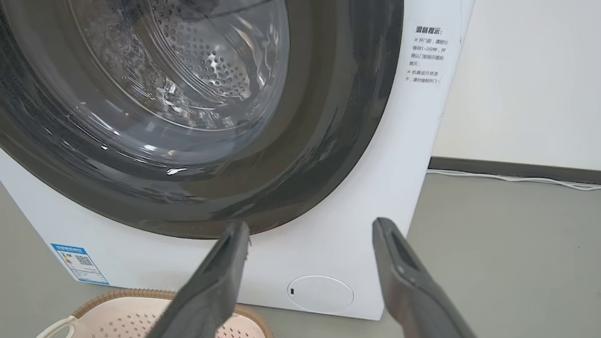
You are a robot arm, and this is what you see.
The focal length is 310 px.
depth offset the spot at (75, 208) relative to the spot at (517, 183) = -42.7 cm
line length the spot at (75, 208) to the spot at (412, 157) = 50.1 cm
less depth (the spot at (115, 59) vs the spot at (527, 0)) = the spot at (115, 59)
